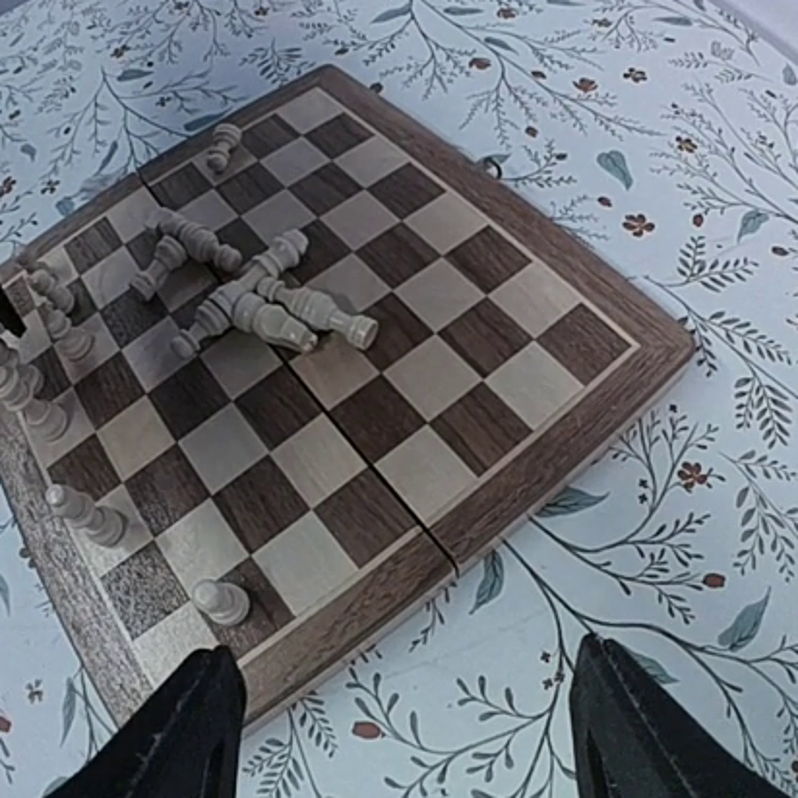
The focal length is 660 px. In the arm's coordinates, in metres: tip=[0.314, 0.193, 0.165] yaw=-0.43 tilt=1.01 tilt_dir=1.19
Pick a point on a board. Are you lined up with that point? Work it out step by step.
Board: at (337, 479)
Spot straight below the gripper: (435, 699)
Offset right in the image ≈ -0.034 m
Offset up in the image ≈ 0.084 m
Image right, in the arm's axes = (cos(yaw), sin(yaw)) = (cos(-0.43), sin(-0.43)) = (0.909, -0.417)
Image up, in the arm's axes = (-sin(yaw), cos(yaw)) = (0.417, 0.909)
Move = offset right × image right + offset up × image up = -0.034 × (0.909, -0.417) + 0.084 × (0.417, 0.909) = (0.004, 0.091) m
New position = tip + move = (0.314, 0.193) + (0.004, 0.091) = (0.318, 0.284) m
Length of the move = √(0.004² + 0.091²) = 0.091 m
Lined up (within 0.02 m)? 0.091 ≥ 0.02, so no
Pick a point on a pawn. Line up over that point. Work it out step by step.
Pawn: at (221, 601)
Spot straight below the gripper: (435, 699)
Offset right in the image ≈ -0.072 m
Offset up in the image ≈ 0.033 m
Image right, in the arm's axes = (cos(yaw), sin(yaw)) = (cos(-0.43), sin(-0.43)) = (0.909, -0.417)
Image up, in the arm's axes = (-sin(yaw), cos(yaw)) = (0.417, 0.909)
Move = offset right × image right + offset up × image up = -0.072 × (0.909, -0.417) + 0.033 × (0.417, 0.909) = (-0.052, 0.060) m
New position = tip + move = (0.314, 0.193) + (-0.052, 0.060) = (0.262, 0.253) m
Length of the move = √((-0.052)² + 0.060²) = 0.079 m
Lined up before the move (within 0.02 m)? 0.079 ≥ 0.02, so no
